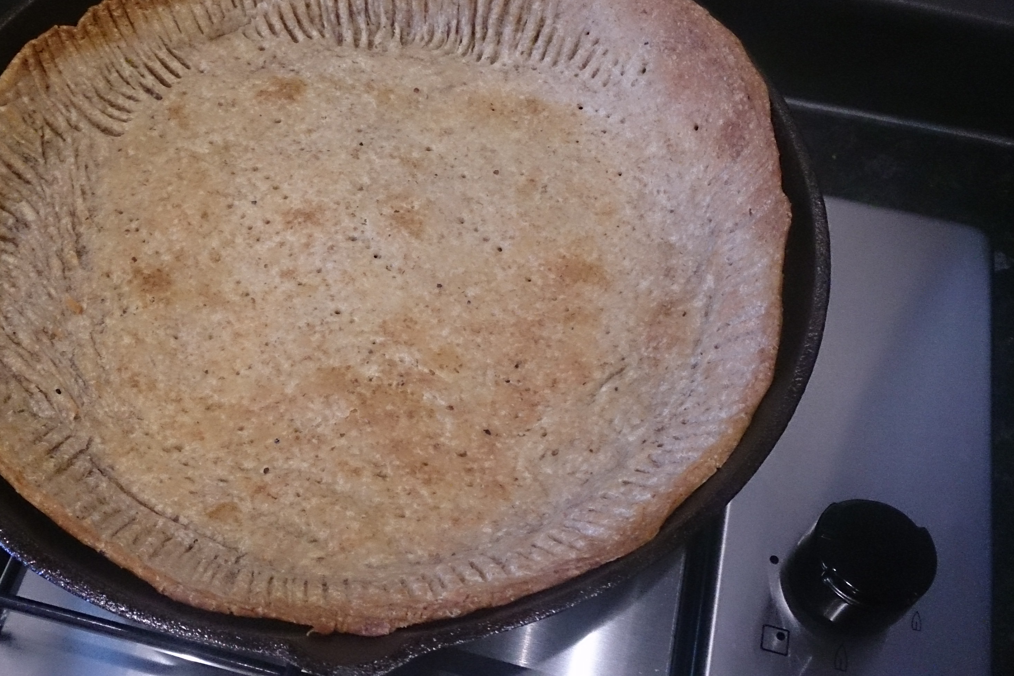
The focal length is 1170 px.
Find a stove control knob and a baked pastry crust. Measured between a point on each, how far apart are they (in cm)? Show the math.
Stove control knob: pixel (859, 569), depth ~ 34.6 cm
Baked pastry crust: pixel (359, 269), depth ~ 40.0 cm
Offset across the image ~ 17.4 cm
Depth offset = 40.0 - 34.6 = 5.4 cm
Straight-line distance = sqrt(offset across the image**2 + depth offset**2) = sqrt(17.4**2 + 5.4**2) = 18.2 cm
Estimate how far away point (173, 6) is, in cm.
43.2
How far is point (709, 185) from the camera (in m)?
0.39
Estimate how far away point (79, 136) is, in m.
0.42
